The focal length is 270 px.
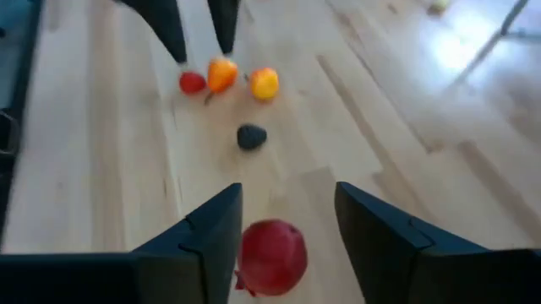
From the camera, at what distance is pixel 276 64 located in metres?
0.31

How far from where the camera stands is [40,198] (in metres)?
0.24

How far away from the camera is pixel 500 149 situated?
0.24m

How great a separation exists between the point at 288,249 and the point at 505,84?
0.28m

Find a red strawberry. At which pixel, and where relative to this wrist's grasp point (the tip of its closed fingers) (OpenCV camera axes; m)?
[192,83], offset (-0.089, -0.087, 0.171)

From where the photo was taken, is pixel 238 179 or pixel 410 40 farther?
pixel 410 40

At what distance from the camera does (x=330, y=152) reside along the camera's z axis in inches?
9.74

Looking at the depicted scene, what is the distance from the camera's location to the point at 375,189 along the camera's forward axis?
22.7 centimetres

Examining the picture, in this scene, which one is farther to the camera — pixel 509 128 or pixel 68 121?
pixel 68 121

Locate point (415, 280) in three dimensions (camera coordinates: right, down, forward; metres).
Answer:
(0.032, 0.029, 0.060)

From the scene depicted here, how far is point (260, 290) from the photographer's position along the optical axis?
0.545 ft

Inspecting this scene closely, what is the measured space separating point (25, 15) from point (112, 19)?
0.439 feet

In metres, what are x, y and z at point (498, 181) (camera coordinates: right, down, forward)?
(0.189, 0.026, 0.225)

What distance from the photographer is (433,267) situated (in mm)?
54

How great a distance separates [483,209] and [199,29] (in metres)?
0.35

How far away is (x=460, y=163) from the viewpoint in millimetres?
235

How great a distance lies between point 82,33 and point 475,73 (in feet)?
1.56

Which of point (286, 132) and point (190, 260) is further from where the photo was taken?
point (286, 132)
